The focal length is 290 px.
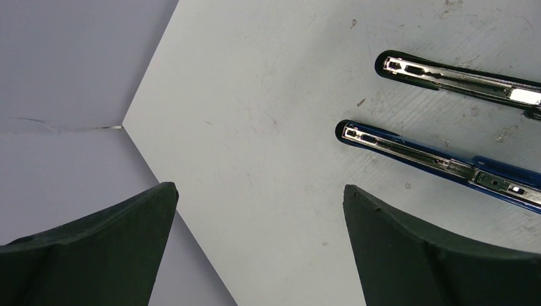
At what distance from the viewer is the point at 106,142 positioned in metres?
0.593

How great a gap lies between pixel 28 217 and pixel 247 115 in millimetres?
363

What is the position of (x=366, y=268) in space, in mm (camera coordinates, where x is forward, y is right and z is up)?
(113, 39, -47)

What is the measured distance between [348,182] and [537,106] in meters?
0.191

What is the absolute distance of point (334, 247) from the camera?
38.3 centimetres

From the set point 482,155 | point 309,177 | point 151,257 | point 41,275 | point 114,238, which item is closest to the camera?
point 41,275

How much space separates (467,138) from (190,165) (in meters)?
0.426

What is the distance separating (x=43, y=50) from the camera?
0.421 m

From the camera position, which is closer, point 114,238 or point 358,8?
point 114,238

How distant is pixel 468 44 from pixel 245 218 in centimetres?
36.9

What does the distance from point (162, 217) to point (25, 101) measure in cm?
49.8

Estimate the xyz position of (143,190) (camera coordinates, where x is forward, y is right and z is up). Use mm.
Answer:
(570, -257, -75)

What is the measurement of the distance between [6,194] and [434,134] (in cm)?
59.1

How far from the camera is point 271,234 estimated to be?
441 mm

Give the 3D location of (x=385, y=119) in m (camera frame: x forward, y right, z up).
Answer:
(0.327, 0.132, 0.039)

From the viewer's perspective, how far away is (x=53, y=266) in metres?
0.064

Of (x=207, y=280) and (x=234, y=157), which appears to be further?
(x=207, y=280)

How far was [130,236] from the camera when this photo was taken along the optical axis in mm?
100

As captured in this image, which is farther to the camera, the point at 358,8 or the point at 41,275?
the point at 358,8

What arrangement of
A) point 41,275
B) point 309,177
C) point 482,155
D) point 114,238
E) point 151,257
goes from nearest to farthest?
point 41,275, point 114,238, point 151,257, point 482,155, point 309,177

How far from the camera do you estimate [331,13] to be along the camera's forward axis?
1.137 ft

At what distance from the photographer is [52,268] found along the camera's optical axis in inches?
2.51

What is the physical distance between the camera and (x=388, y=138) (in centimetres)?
30.3
